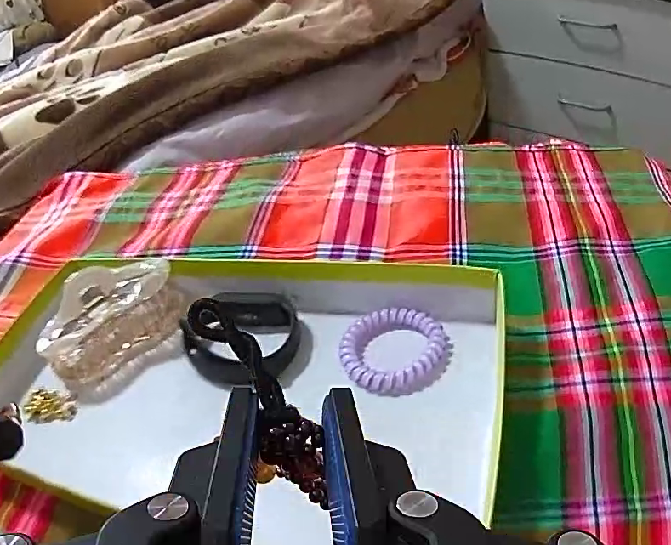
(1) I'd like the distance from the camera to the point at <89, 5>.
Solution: approx. 1753 millimeters
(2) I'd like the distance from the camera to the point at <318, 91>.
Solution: approx. 675 millimeters
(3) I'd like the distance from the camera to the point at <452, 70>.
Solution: approx. 864 millimeters
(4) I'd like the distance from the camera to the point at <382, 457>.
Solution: approx. 93 millimeters
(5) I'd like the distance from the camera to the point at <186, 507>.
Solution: approx. 72 millimeters
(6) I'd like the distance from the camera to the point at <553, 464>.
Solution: approx. 199 millimeters
